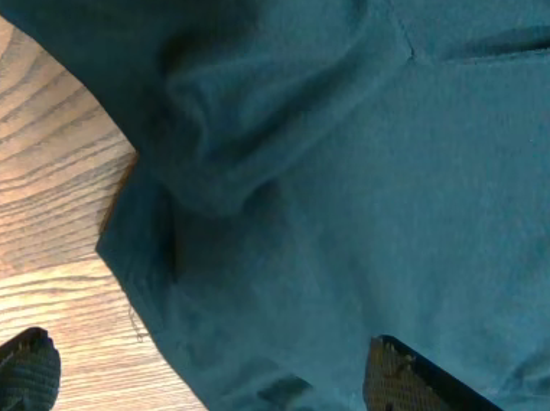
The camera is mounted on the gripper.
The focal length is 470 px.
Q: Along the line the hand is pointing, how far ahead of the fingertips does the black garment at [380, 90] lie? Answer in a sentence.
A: The forward distance from the fingertips along the gripper's pointing direction to the black garment at [380, 90] is 11.3 centimeters.
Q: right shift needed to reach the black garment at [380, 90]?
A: yes
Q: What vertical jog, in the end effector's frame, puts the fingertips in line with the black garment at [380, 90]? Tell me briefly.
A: It's 2.5 centimeters up.
